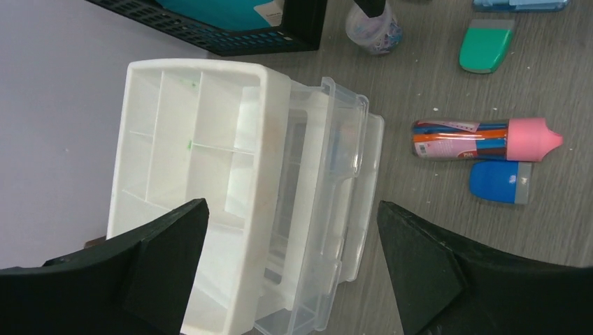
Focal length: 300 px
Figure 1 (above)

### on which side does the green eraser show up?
right

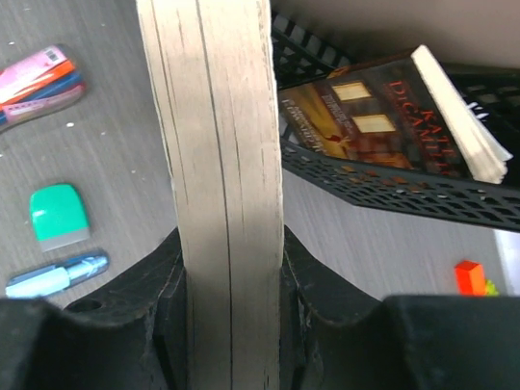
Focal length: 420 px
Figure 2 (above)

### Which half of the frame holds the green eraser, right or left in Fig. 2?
left

